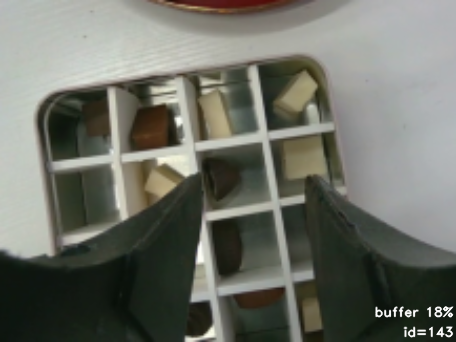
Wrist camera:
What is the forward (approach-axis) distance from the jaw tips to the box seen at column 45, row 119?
About 70 millimetres.
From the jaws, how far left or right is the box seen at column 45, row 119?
Left by 128 millimetres.
